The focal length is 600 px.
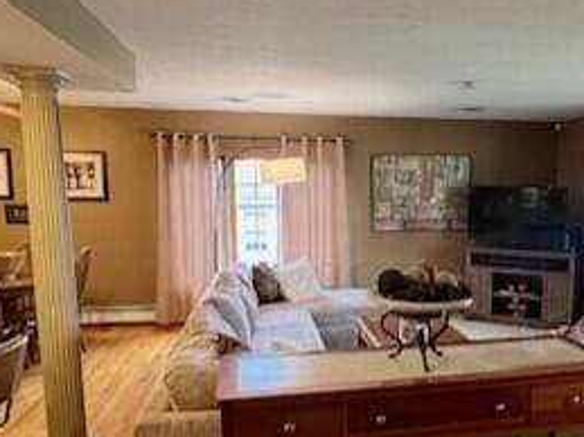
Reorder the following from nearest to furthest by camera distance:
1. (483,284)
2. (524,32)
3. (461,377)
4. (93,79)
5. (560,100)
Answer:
1. (461,377)
2. (524,32)
3. (93,79)
4. (560,100)
5. (483,284)

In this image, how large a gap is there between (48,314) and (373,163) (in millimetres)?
4223

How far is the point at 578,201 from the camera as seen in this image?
21.0ft

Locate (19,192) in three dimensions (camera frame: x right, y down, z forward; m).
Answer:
(-2.64, -0.21, 6.76)

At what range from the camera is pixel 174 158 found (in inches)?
261

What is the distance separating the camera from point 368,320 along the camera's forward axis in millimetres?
4756

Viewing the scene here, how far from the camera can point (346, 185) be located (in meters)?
6.76

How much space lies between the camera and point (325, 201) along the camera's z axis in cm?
672

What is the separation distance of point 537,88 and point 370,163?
96.5 inches

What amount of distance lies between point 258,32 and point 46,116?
115 centimetres

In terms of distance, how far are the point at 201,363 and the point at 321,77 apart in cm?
264

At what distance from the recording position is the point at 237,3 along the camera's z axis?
283cm

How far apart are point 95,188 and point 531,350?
555cm

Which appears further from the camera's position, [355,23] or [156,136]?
[156,136]

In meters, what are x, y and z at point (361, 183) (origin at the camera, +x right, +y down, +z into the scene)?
(0.85, -0.38, 6.85)

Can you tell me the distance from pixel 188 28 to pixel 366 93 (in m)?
2.23

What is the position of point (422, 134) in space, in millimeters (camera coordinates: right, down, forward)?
(1551, -954, 6868)

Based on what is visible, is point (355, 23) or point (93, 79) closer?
point (355, 23)

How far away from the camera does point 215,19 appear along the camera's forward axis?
3.10m

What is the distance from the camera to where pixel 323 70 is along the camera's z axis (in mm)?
4287

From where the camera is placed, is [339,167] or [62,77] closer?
[62,77]

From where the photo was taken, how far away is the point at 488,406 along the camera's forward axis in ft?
6.14

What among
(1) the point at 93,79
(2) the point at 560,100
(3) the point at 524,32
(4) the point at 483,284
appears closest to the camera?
(3) the point at 524,32
